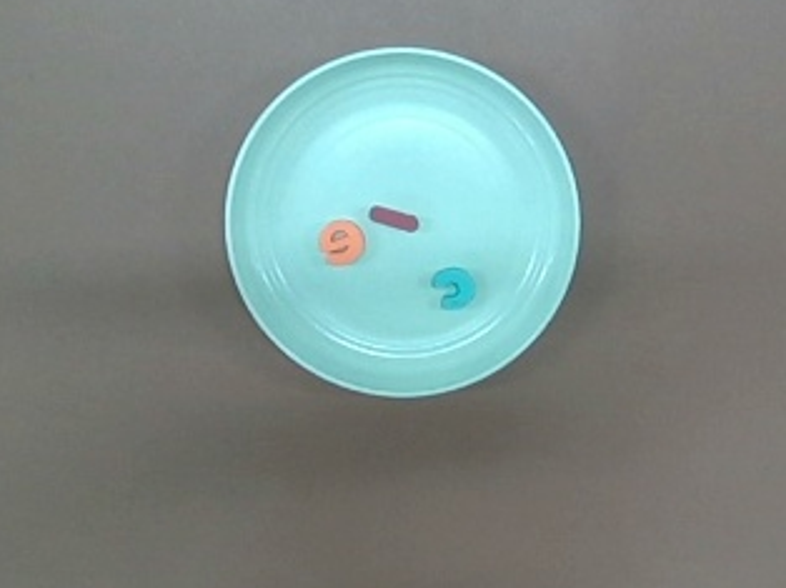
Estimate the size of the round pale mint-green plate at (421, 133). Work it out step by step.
Actual size ~ 19.7 cm
Opposite edges: (226, 222), (579, 222)
Size in the image = 579 - 226 = 353 px
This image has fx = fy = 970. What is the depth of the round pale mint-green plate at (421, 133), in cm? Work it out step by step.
Distance = focal length * actual size / size in the image = 970 * 19.7 / 353 = 54.1 cm
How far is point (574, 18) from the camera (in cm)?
55.4
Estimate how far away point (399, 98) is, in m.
0.543
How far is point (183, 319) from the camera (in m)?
0.564
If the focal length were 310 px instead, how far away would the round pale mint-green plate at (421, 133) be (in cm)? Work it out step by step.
Distance = focal length * actual size / size in the image = 310 * 19.7 / 353 = 17.3 cm
